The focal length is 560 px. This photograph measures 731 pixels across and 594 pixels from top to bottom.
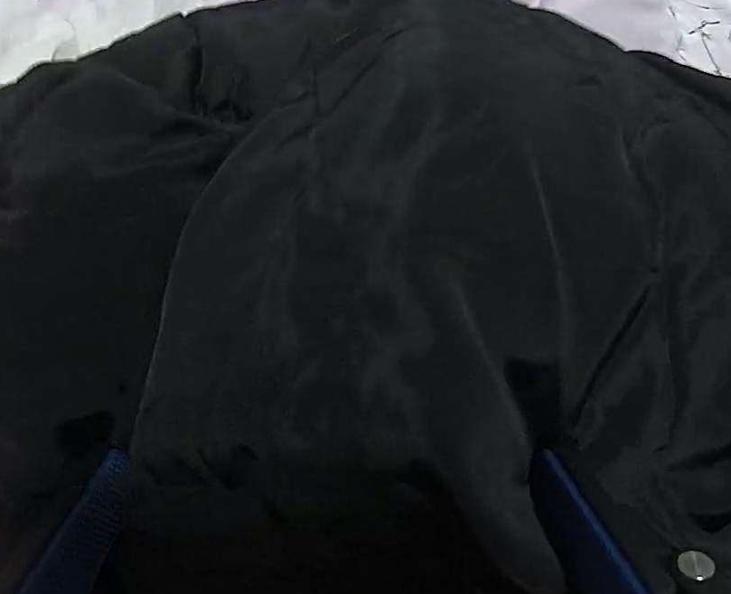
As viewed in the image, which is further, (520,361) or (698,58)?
(698,58)

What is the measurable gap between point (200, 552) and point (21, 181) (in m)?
0.09

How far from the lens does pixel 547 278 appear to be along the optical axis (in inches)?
4.60

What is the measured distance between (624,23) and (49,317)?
0.33 meters

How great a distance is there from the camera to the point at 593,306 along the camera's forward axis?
0.12 metres

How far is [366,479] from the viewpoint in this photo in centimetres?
9.6

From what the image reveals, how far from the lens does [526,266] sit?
11.6 centimetres

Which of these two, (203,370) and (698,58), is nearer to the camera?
(203,370)

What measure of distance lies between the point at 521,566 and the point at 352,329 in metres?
0.05

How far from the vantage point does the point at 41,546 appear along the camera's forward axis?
2.69 inches

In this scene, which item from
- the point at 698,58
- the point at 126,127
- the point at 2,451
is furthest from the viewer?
the point at 698,58

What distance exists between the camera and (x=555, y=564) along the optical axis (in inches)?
3.43

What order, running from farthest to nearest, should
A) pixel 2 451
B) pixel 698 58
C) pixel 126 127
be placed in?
1. pixel 698 58
2. pixel 126 127
3. pixel 2 451

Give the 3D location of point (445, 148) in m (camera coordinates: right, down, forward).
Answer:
(0.018, -0.033, 0.119)

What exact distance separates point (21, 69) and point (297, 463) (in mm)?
174

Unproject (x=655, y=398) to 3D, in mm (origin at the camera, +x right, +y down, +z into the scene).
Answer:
(74, 26, 127)

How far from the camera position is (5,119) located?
108 millimetres

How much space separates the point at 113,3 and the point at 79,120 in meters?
0.12

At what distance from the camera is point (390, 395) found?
0.325 ft

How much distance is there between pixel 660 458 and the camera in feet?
0.41

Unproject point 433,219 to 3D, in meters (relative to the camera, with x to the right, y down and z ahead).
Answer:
(0.014, -0.016, 0.112)

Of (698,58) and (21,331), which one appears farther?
(698,58)

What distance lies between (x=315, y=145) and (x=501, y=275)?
1.86 inches
